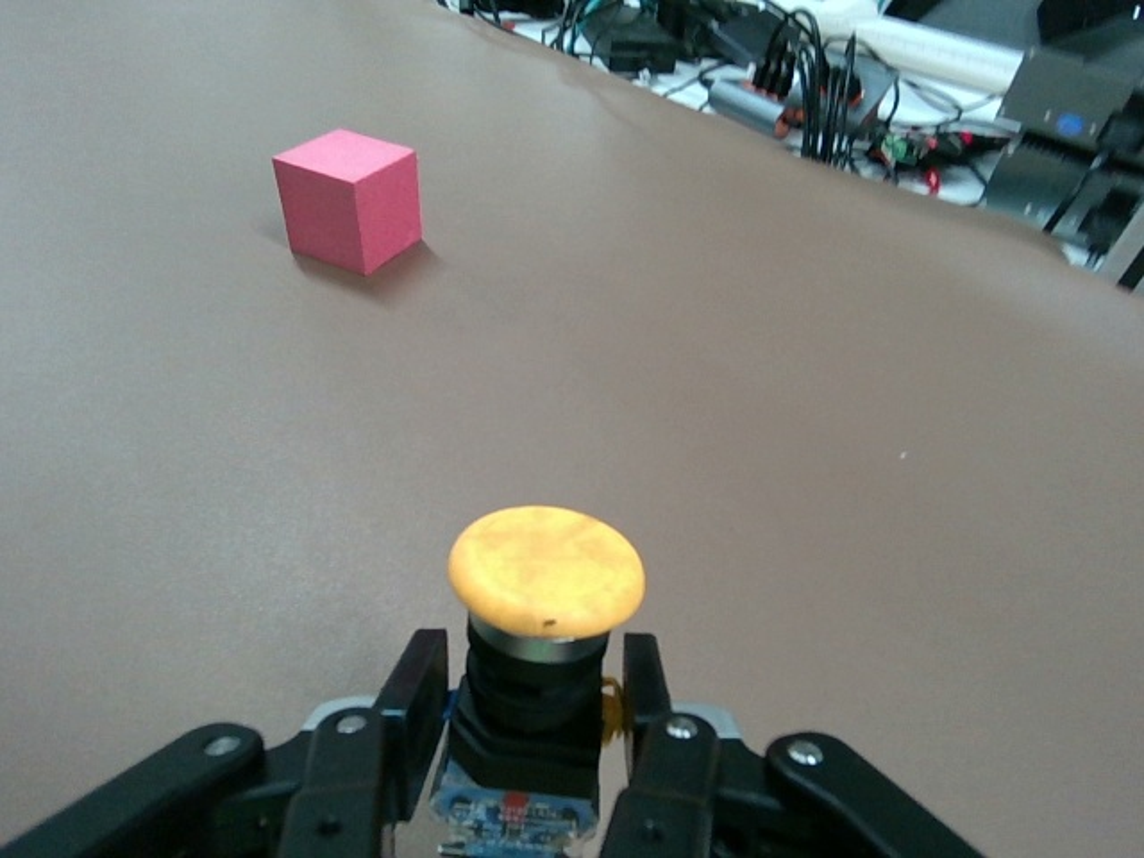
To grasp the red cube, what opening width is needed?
Around 81 millimeters
